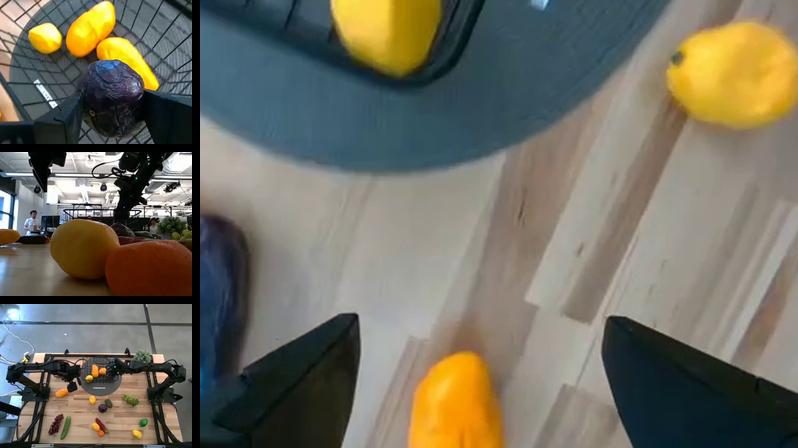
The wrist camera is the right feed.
the orange mango at pixel 459,427 lateral offset from jaws = 4 millimetres to the left.
axial distance tip to the orange mango at pixel 459,427 = 111 millimetres.
wrist frame vert delta from the gripper's centerline to the orange mango at pixel 459,427 = 117 millimetres down.
